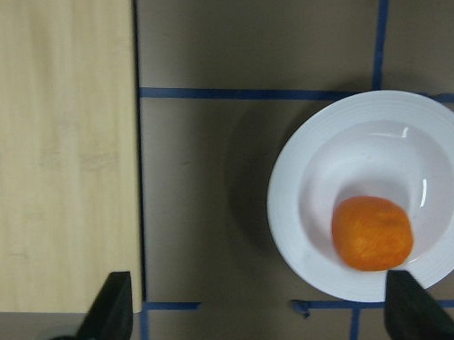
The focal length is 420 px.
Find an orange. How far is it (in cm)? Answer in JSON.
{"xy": [372, 236], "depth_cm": 38.1}
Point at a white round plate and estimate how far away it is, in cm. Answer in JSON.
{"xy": [394, 144], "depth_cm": 42.8}
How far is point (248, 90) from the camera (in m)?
0.42
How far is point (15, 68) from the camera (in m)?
0.39
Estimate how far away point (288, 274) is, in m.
0.47
